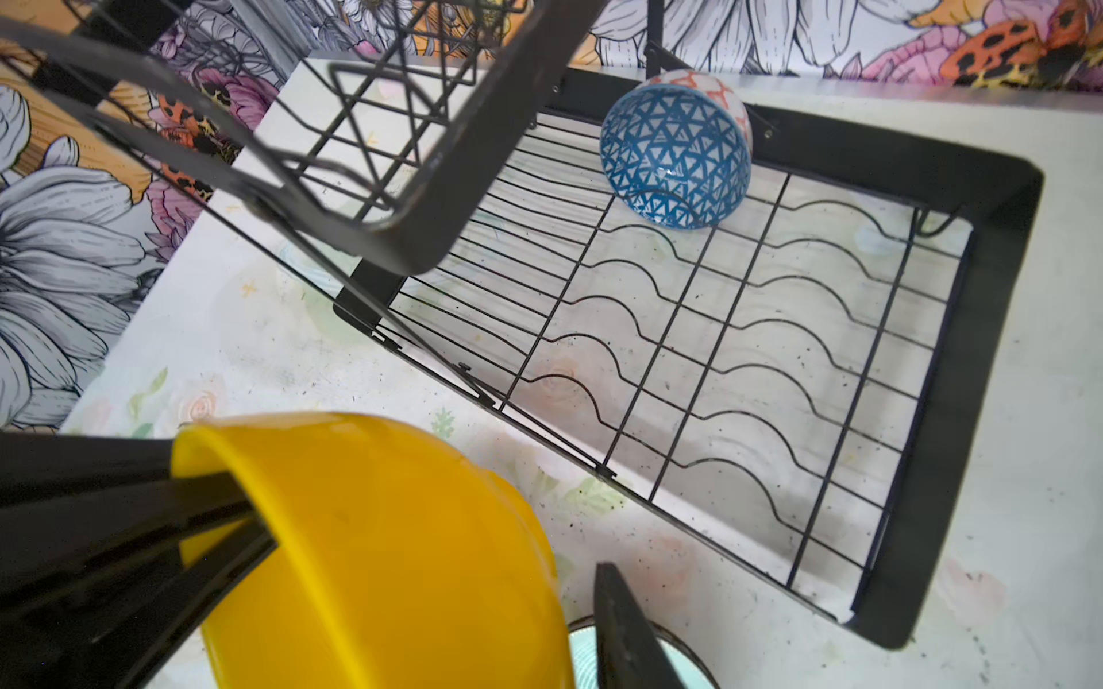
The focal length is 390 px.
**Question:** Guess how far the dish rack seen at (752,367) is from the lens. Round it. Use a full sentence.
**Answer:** The distance between the camera and the dish rack seen at (752,367) comes out to 0.27 metres.

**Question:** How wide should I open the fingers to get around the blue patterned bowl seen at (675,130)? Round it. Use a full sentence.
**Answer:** The span of the blue patterned bowl seen at (675,130) from edge to edge is 0.11 metres.

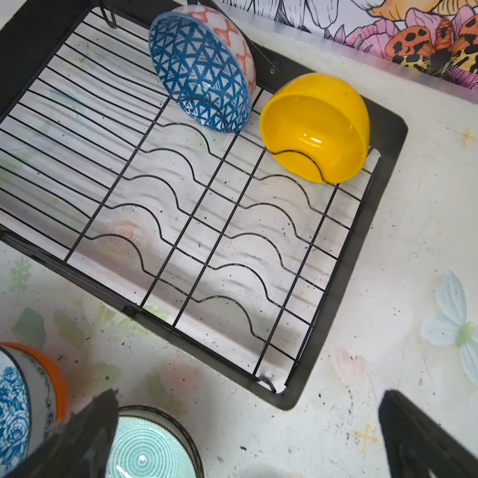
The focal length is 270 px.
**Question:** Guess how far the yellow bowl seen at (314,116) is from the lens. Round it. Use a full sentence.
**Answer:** The distance between the camera and the yellow bowl seen at (314,116) comes out to 0.27 metres.

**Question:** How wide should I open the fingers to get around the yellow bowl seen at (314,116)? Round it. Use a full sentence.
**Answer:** The span of the yellow bowl seen at (314,116) from edge to edge is 0.10 metres.

